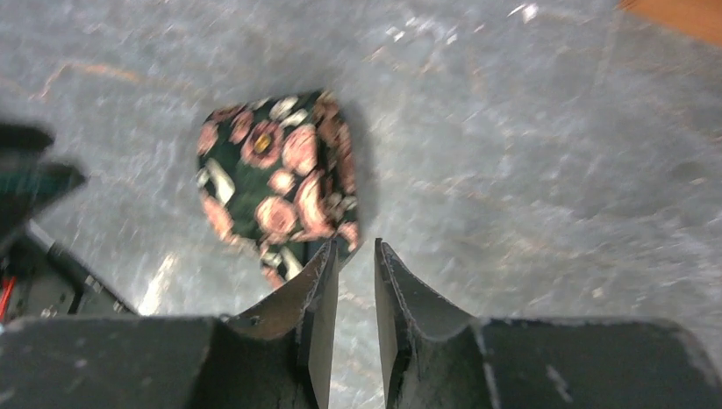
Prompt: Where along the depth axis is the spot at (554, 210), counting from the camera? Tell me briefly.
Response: Estimated at 8.3 inches.

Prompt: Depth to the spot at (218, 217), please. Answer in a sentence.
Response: That's 8.2 inches.

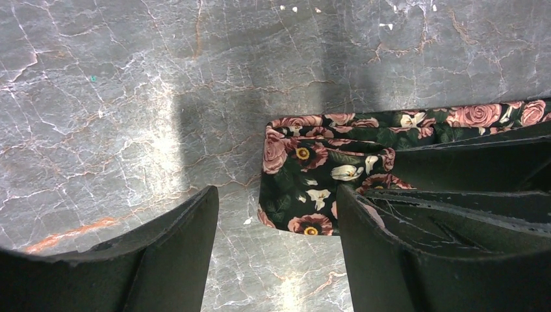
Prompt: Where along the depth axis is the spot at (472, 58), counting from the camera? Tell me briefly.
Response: Estimated at 7.4 inches.

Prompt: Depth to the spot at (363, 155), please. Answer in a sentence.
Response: That's 5.5 inches.

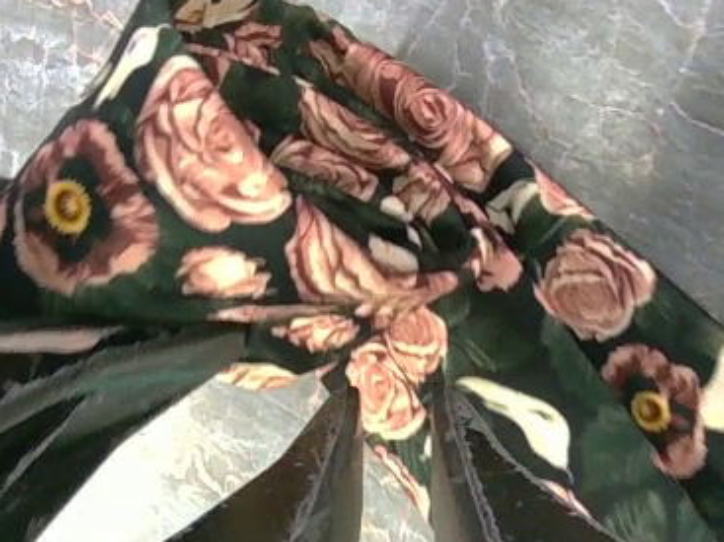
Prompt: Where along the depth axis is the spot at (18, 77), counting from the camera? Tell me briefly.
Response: Estimated at 9.8 inches.

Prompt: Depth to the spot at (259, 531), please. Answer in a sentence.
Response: That's 3.3 inches.

